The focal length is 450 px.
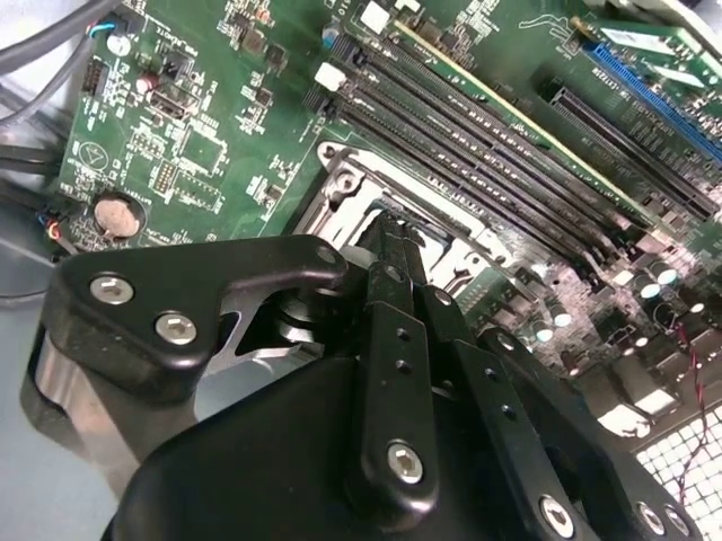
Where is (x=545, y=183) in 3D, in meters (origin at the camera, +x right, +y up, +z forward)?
(0.078, 0.036, 0.187)

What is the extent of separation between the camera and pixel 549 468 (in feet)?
0.24

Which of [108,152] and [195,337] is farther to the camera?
[108,152]

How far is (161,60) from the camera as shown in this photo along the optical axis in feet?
0.56

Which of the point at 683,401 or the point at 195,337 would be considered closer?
the point at 195,337

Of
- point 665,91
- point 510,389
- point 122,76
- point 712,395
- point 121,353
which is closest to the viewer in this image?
point 121,353

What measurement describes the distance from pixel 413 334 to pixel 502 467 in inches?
1.25

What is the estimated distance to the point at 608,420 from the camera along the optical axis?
226 millimetres

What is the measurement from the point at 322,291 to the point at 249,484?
5.5cm

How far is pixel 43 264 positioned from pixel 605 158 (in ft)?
0.85

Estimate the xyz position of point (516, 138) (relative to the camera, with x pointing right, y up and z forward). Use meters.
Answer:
(0.062, 0.052, 0.177)

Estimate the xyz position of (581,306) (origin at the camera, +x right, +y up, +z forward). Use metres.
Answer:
(0.112, -0.019, 0.223)

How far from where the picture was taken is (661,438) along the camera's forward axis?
8.70 inches

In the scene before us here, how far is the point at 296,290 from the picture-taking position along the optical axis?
10.4cm

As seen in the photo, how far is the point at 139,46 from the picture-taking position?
0.17 metres

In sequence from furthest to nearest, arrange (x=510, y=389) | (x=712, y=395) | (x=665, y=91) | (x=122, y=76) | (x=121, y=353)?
(x=712, y=395) → (x=122, y=76) → (x=665, y=91) → (x=510, y=389) → (x=121, y=353)

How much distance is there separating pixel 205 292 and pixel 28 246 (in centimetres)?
19.0

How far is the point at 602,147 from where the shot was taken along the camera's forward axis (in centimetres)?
17.9

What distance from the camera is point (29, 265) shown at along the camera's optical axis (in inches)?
8.29

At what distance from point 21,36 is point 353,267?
175 mm

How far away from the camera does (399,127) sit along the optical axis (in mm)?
178

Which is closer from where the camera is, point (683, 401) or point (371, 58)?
point (371, 58)

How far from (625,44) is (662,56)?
0.02 m
